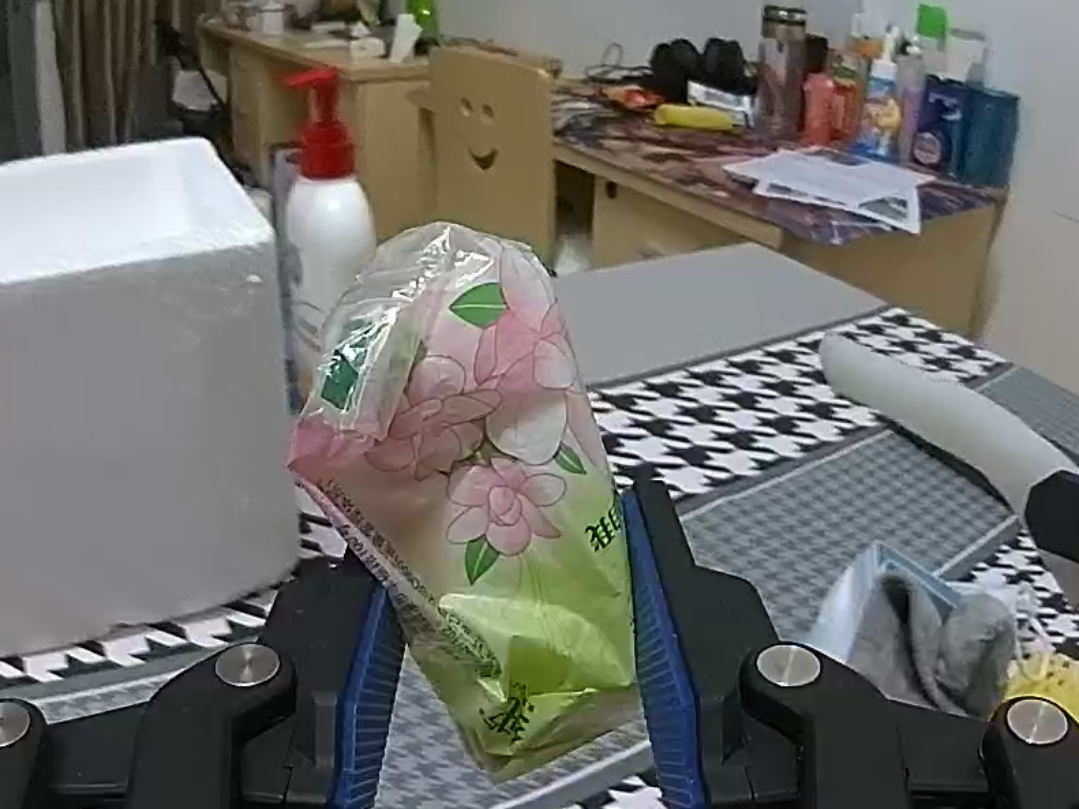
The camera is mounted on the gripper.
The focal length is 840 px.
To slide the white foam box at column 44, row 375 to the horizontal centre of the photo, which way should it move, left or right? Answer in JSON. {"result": "right"}
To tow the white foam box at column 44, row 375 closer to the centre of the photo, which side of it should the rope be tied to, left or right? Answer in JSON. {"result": "right"}
